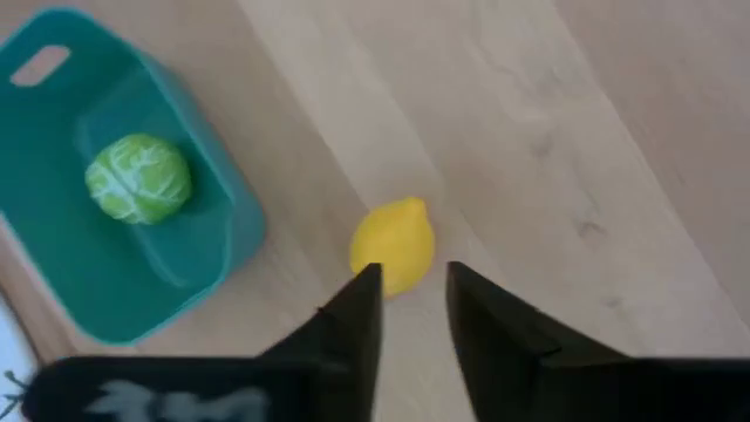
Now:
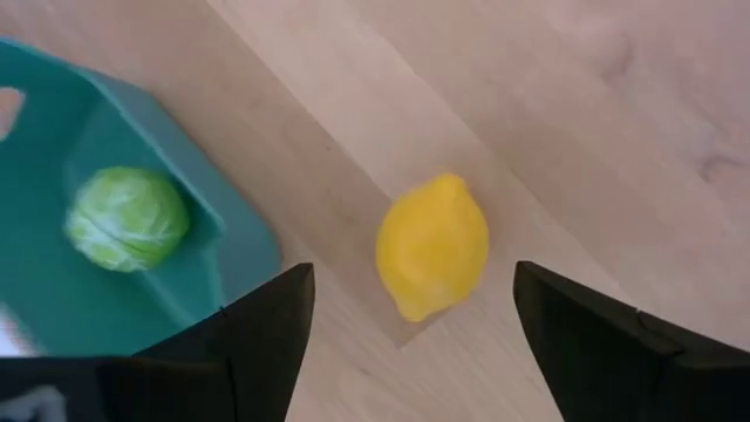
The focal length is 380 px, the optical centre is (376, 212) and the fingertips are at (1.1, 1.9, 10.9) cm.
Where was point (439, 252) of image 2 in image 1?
[399, 254]
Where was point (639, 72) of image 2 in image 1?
[554, 156]
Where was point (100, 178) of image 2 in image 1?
[129, 141]
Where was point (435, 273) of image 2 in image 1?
[393, 271]
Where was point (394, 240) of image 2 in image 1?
[366, 239]
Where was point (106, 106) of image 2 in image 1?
[139, 77]
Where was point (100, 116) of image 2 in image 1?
[129, 84]
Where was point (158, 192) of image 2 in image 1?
[177, 163]
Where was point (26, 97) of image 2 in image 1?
[69, 55]
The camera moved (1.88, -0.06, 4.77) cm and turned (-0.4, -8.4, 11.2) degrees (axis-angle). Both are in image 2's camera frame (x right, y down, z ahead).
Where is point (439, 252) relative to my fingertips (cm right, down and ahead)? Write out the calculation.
Match in image 1: (399, 254)
Lens distortion: small
Corrected for the turn = (399, 254) rotated by (0.4, 8.4, -11.2) degrees = (463, 241)
Disparity in x = 463 - 439 = 24 px
Pixels from centre = 463 - 376 = 87 px
Depth = (focal length * move right - pixels from centre * move ahead) / disparity = (380 * 1.88 - 87 * 4.77) / 24 = (714.4 - 414.99) / 24 = 299.41 / 24 = 12.5 cm
Right of the camera = (x - centre x) * depth / focal length = (439 - 376) * 12.5 / 380 = 2.1 cm
Down from the camera = (y - centre y) * depth / focal length = (252 - 212) * 12.5 / 380 = 1.3 cm
From the fingertips = (right, down, depth) - fingertips = (2.1, 1.3, 12.5) - (1.1, 1.9, 10.9) = (1.0, -0.6, 1.6) cm
If I closed now, would that point be between the fingertips? no
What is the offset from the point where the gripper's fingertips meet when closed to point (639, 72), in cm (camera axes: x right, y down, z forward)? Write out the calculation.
Match in image 1: (554, 156)
Lens distortion: small
Corrected for the turn = (554, 156) rotated by (0.4, 8.4, -11.2) degrees = (611, 106)
Disparity in y = 106 - 72 = 34 px
Pixels from centre = 106 - 212 = -106 px
Depth = (focal length * move down - pixels from centre * move ahead) / disparity = (380 * (-0.06) - (-106) * 4.77) / 34 = (-22.8 - (-505.62)) / 34 = 482.82 / 34 = 14.2 cm
Right of the camera = (x - centre x) * depth / focal length = (639 - 376) * 14.2 / 380 = 9.8 cm
Down from the camera = (y - centre y) * depth / focal length = (72 - 212) * 14.2 / 380 = -5.2 cm
From the fingertips = (right, down, depth) - fingertips = (9.8, -5.2, 14.2) - (1.1, 1.9, 10.9) = (8.7, -7.1, 3.3) cm
If I closed now, would that point be between the fingertips? no
